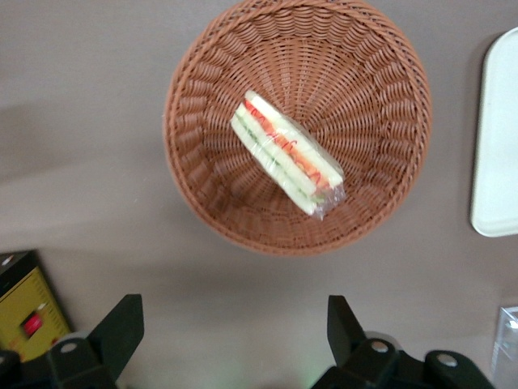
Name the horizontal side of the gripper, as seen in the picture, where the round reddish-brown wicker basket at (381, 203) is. right
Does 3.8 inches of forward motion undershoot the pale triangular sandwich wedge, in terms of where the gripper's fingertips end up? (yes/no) yes
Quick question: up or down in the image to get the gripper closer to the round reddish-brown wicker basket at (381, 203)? up
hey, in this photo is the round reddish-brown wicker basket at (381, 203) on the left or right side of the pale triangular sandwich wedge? right
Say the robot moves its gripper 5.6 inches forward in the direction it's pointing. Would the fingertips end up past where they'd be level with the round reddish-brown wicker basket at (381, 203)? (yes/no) no
